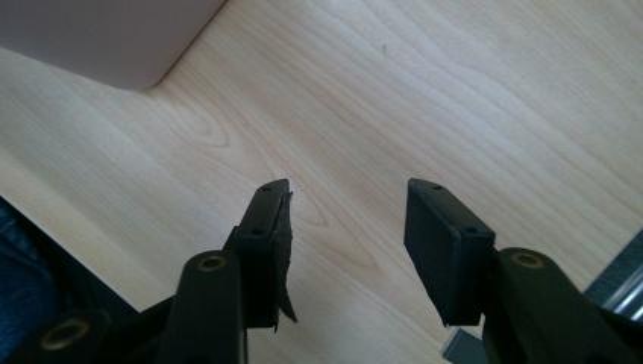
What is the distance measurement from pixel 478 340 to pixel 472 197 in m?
0.09

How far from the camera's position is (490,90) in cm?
19.2

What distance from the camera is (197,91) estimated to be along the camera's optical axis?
20.1cm

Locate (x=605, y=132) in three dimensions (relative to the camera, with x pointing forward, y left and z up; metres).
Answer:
(0.190, -0.166, 0.029)

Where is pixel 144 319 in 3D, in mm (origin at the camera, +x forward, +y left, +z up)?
(62, 33, -26)

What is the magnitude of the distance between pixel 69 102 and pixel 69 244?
91mm

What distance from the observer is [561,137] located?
0.19 meters

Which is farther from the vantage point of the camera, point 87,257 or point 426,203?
point 87,257

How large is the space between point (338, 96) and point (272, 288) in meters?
0.15

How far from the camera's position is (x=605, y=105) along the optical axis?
0.622 ft

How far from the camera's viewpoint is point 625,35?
0.614 feet

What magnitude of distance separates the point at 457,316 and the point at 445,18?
17.6cm

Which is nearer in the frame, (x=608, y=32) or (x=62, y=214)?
(x=608, y=32)

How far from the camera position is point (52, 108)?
20.6 cm

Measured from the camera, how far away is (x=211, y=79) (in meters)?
0.20

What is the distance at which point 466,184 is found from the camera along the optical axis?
0.642 ft

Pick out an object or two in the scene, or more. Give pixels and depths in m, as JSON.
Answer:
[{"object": "pink box", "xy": [114, 38], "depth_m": 0.149}]

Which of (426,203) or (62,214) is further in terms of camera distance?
(62,214)
